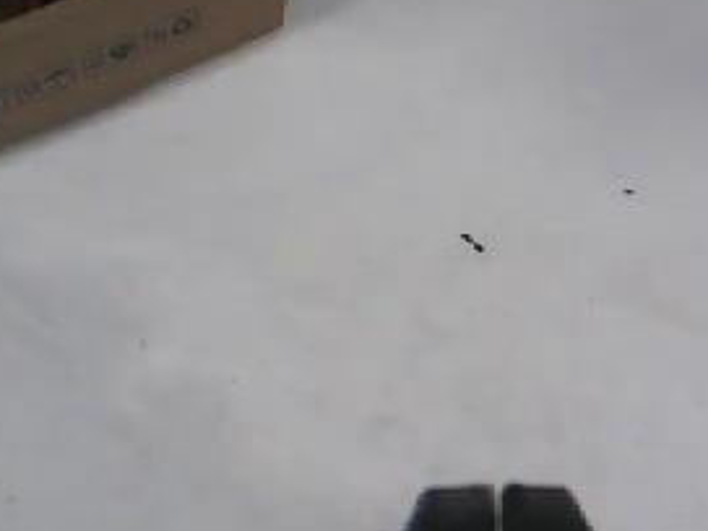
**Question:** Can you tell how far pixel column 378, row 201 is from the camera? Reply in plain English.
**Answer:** From where the picture was taken, pixel column 378, row 201 is about 42.4 cm away.

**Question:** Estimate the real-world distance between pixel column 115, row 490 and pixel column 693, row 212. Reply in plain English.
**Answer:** Measured point to point, pixel column 115, row 490 and pixel column 693, row 212 are 21.0 cm apart.

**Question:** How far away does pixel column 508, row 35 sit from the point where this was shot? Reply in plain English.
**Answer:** Judging by eye, pixel column 508, row 35 is 46.7 cm from the camera.

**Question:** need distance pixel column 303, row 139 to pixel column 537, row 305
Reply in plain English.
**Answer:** Taking depth into account, pixel column 303, row 139 and pixel column 537, row 305 are 9.7 cm apart.

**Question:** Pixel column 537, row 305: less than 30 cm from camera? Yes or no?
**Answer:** no

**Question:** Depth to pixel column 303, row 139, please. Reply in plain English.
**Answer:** From the viewpoint of this photo, pixel column 303, row 139 is 43.4 cm away.

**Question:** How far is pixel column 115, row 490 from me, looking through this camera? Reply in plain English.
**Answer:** Measured from the camera, pixel column 115, row 490 is 36.6 cm away.

